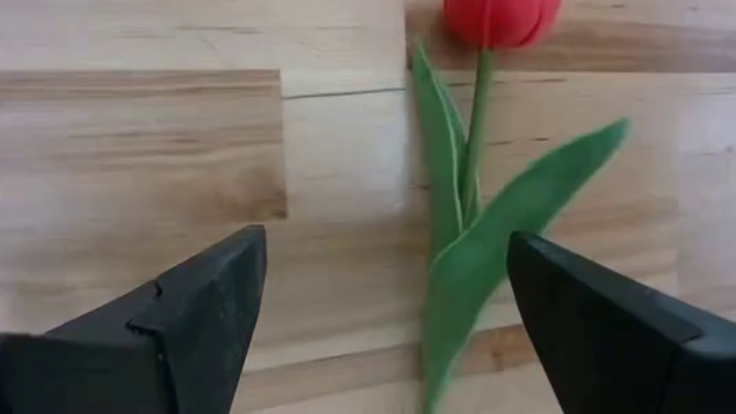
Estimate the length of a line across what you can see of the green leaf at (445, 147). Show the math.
Real size ≈ 1.2 cm
Opposite edges: (425, 150), (463, 146)
Size in the image = √((463 − 425)² + (150 − 146)²) = 38 px
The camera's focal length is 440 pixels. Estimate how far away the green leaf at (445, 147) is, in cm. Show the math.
Distance = focal length × real size ÷ size in the image = 440 × 1.2 ÷ 38 = 13.9 cm
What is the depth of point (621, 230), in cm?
16.8
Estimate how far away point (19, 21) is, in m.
0.111
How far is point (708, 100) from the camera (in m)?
0.176
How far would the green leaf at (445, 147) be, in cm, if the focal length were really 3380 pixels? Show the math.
Distance = focal length × real size ÷ size in the image = 3380 × 1.2 ÷ 38 = 106.7 cm
